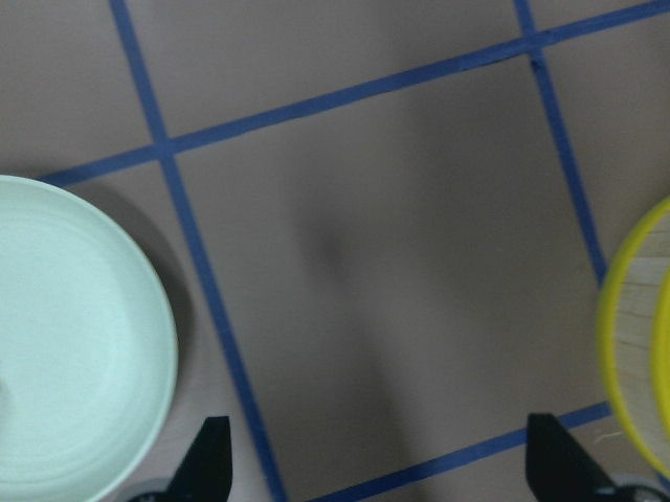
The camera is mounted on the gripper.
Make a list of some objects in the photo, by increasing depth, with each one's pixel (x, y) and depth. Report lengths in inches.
1. yellow rimmed white plate: [633, 318]; 11.0 in
2. light green plate: [88, 354]; 11.6 in

